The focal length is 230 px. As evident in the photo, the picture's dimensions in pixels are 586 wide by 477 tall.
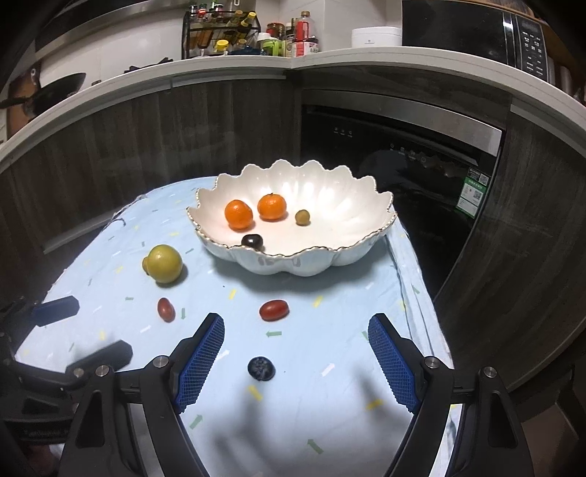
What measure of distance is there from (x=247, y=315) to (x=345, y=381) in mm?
116

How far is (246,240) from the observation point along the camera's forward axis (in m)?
0.279

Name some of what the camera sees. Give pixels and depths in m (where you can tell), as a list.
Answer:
- dark grape [251, 241]
- green apple [164, 263]: 0.231 m
- microwave [476, 29]
- oven [403, 146]: 0.392 m
- spice rack [219, 33]
- small tan fruit [302, 217]: 0.332 m

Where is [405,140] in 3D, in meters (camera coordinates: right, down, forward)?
(0.227, -0.231, 0.382)

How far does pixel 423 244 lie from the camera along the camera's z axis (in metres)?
0.439

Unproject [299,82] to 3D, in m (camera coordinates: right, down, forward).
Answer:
(0.015, -0.545, 0.572)

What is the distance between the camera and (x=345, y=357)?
0.599 ft

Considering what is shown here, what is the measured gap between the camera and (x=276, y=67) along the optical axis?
1.686 ft

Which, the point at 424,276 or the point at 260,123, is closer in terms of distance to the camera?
the point at 424,276

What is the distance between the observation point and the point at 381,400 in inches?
5.78

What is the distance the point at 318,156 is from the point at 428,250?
1.387ft

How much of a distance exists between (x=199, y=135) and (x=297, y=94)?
0.339 meters

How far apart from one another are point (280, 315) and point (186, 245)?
193mm

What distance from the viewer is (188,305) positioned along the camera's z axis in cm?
22.8

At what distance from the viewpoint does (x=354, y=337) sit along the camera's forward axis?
0.199 metres

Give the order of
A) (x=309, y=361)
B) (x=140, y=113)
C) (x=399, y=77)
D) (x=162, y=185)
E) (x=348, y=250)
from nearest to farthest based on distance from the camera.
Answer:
(x=309, y=361) → (x=348, y=250) → (x=399, y=77) → (x=140, y=113) → (x=162, y=185)

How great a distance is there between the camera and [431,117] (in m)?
0.303

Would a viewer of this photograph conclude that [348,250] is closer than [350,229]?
Yes
